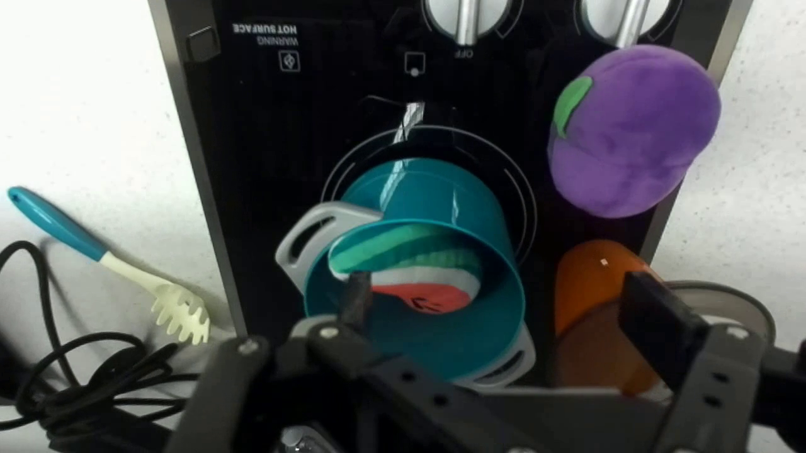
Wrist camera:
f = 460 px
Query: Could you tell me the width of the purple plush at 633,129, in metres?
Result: 0.064 m
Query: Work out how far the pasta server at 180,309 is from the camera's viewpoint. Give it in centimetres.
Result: 35.6 cm
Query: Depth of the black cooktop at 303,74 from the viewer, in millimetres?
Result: 256 mm
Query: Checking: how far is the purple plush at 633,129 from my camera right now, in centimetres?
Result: 19.6 cm
